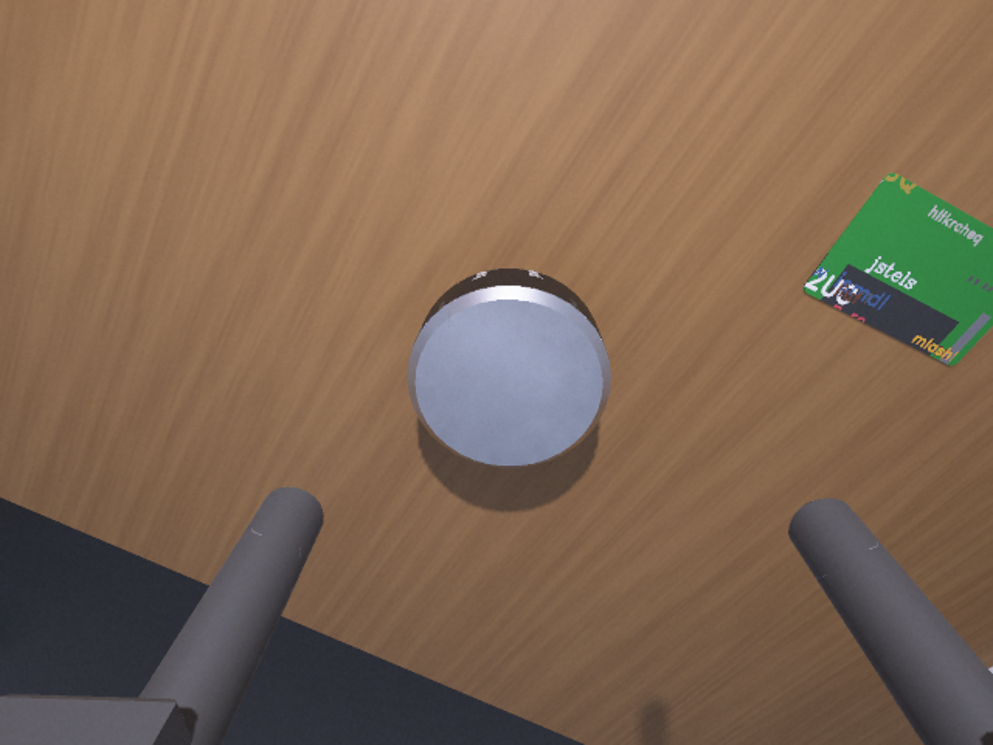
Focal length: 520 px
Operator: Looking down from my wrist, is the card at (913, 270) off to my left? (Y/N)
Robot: N
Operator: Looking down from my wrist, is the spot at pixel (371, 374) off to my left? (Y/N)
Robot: Y
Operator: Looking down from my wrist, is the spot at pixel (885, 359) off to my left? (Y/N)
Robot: N
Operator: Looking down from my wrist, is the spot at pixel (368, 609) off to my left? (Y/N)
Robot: Y
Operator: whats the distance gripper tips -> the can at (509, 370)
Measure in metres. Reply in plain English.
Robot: The can at (509, 370) is located 0.107m from the end effector's fingertips.
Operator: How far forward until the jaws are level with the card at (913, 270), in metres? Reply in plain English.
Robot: The fingertips would come level with the card at (913, 270) after a forward move of 0.138m.
